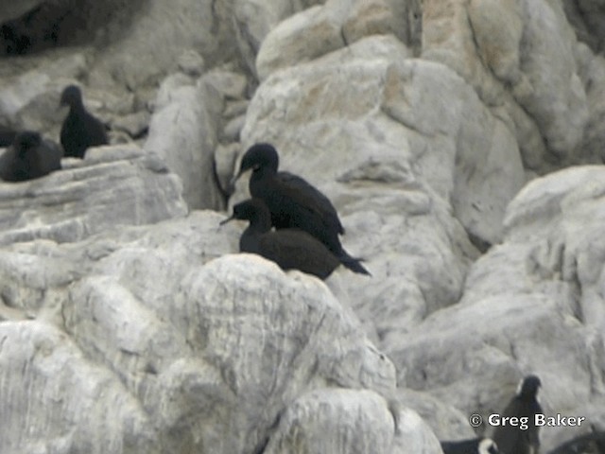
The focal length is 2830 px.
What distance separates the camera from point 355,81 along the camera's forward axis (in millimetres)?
29875

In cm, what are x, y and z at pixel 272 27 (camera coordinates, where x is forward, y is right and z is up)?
(3238, -34, 228)

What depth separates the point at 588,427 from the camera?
22.9 metres

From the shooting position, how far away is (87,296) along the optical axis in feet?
62.8

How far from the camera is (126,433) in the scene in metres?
18.2

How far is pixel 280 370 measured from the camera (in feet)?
60.7

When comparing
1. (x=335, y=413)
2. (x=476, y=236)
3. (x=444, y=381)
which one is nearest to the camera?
(x=335, y=413)

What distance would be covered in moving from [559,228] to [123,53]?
28.9 ft

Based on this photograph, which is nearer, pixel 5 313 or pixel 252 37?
pixel 5 313

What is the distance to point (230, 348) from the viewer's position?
1838cm

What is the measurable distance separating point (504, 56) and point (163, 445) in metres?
13.1

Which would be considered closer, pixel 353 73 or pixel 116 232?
pixel 116 232

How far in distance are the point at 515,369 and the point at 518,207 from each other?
393cm

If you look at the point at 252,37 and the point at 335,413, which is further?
the point at 252,37

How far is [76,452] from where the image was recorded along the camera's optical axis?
59.9ft

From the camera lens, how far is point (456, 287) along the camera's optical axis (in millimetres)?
26516

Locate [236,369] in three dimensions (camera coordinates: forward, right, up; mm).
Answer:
(18312, -425, -921)

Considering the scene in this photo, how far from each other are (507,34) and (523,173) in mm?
1573

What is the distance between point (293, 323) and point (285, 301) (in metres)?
0.16

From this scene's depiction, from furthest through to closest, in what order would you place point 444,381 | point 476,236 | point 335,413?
1. point 476,236
2. point 444,381
3. point 335,413

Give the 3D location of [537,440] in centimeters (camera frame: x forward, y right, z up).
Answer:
(2264, 188, -171)

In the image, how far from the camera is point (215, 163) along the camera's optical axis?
102ft

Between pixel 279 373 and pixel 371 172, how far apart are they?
10.5 m
